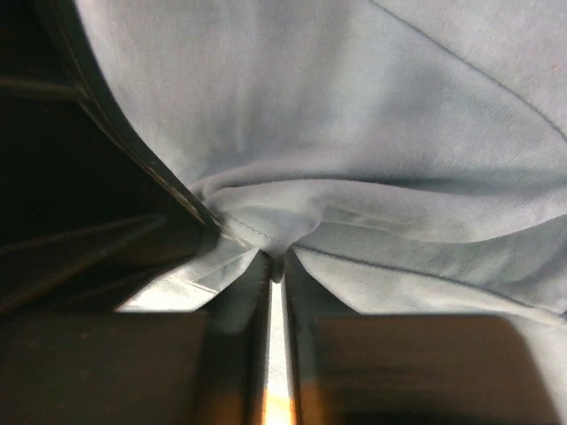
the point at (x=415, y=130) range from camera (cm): 12
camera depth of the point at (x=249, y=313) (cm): 8
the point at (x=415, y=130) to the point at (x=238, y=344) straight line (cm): 10
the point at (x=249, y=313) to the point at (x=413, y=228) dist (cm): 7
